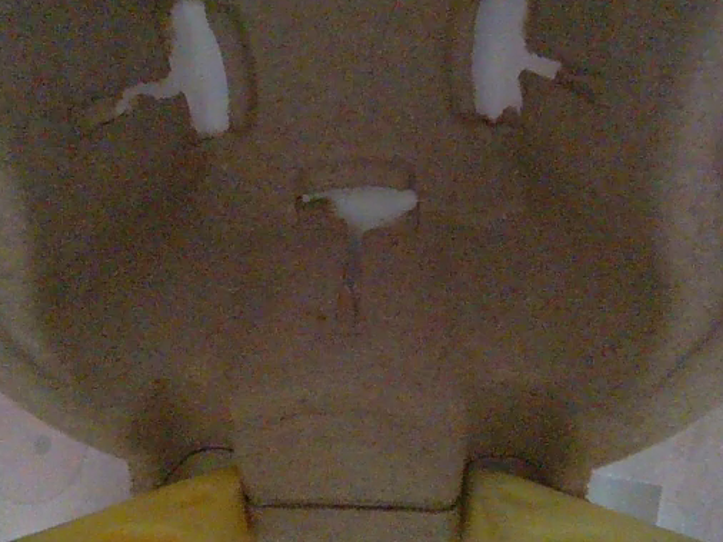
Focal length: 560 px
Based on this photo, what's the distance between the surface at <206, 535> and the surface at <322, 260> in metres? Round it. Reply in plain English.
About 0.04 m apart.
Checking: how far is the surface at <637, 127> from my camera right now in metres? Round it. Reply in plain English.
It's about 0.07 m away.
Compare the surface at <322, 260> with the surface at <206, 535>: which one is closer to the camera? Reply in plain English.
It looks like the surface at <206, 535> is nearer.
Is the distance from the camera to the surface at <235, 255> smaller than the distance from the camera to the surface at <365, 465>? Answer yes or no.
no
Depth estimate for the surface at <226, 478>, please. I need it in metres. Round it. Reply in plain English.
It's roughly 0.08 m from the lens.
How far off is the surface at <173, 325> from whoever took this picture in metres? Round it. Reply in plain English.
It's roughly 0.08 m from the lens.
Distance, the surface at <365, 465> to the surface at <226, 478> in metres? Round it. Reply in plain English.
My estimate is 0.02 m.
